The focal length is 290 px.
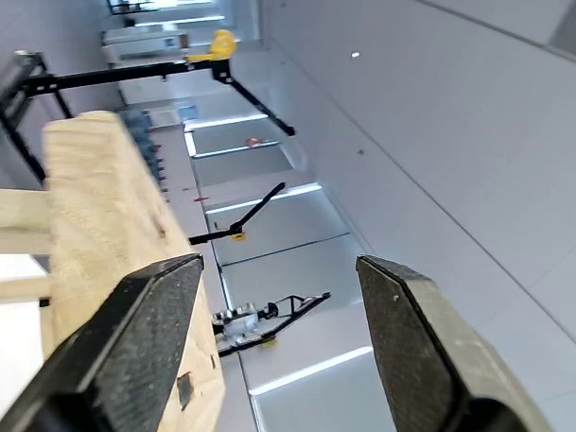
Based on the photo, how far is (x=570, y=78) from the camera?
3.690 feet

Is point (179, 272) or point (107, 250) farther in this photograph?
point (107, 250)

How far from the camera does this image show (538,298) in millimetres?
1392

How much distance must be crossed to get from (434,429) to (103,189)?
152 mm

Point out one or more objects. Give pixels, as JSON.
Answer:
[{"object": "ceiling", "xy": [437, 133]}]

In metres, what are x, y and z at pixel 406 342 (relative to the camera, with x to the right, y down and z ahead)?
(0.027, 0.029, 0.064)

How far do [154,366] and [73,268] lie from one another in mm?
70

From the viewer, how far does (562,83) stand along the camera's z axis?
1155mm

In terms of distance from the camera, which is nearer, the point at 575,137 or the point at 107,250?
the point at 107,250

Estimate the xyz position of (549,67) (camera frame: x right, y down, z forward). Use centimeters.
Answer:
(105.5, -59.6, 118.9)

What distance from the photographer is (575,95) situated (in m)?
1.118

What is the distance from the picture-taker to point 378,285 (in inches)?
3.24

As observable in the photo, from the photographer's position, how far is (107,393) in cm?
5.2

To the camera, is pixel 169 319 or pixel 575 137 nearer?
pixel 169 319

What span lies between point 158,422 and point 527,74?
1.733m

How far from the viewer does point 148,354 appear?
0.215 feet

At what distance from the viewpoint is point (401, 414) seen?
0.069 m

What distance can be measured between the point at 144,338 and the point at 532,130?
5.578 feet
